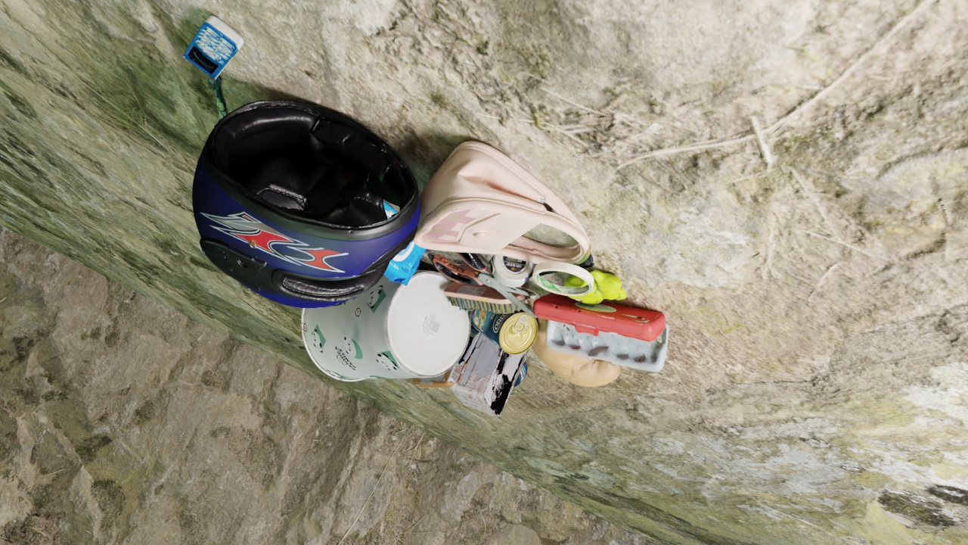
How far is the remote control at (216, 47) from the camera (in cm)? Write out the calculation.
Opposite edges: (229, 25), (197, 66)
Physical size parallel to the image plane ≈ 6.5 cm
Size in pixels = √((229 − 197)² + (66 − 25)²) = 52 px
Focal length ≈ 690 px
Distance = focal length × physical size / size in pixels = 690 × 6.5 / 52 = 86.2 cm
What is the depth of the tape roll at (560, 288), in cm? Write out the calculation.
Opposite edges: (532, 271), (593, 286)
Physical size parallel to the image plane ≈ 8.9 cm
Size in pixels = √((593 − 532)² + (286 − 271)²) = 63 px
Distance = focal length × physical size / size in pixels = 690 × 8.9 / 63 = 97.5 cm
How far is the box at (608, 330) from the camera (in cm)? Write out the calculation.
Opposite edges: (534, 311), (668, 336)
Physical size parallel to the image plane ≈ 21.1 cm
Size in pixels = √((668 − 534)² + (336 − 311)²) = 136 px
Distance = focal length × physical size / size in pixels = 690 × 21.1 / 136 = 107.1 cm
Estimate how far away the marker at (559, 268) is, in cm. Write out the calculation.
Opposite edges: (533, 269), (591, 268)
Physical size parallel to the image plane ≈ 8.6 cm
Size in pixels = √((591 − 533)² + (269 − 268)²) = 58 px
Distance = focal length × physical size / size in pixels = 690 × 8.6 / 58 = 102.3 cm
